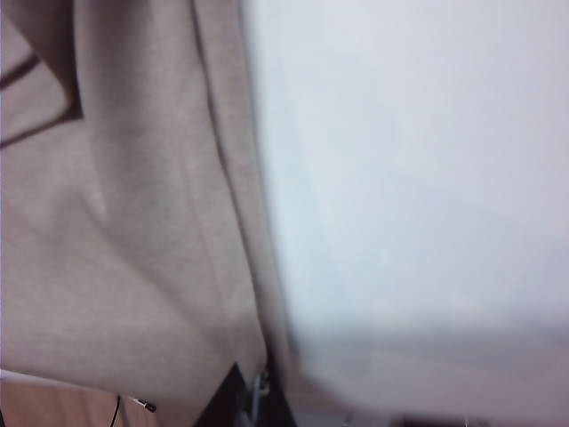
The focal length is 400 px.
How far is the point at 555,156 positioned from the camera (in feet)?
0.262

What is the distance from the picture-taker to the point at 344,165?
0.325 feet

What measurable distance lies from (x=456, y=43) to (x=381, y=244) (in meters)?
0.047

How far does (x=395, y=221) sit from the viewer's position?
9.6 cm

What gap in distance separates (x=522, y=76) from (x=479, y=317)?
0.170 feet

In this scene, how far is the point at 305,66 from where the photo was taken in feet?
0.325

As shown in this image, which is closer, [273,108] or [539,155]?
[539,155]

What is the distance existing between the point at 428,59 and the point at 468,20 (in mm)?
10

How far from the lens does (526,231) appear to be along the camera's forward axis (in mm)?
84

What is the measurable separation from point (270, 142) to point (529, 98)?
0.192ft

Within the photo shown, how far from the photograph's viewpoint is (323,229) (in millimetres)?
105

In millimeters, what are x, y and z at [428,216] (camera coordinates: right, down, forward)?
(32, 1, 93)

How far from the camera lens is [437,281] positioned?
9.4cm

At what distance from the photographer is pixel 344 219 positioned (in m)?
0.102

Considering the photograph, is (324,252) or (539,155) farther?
(324,252)

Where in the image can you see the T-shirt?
(134, 223)

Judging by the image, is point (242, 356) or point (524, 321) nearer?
point (524, 321)

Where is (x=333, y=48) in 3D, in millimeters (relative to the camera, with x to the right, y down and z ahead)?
(10, -38, 95)
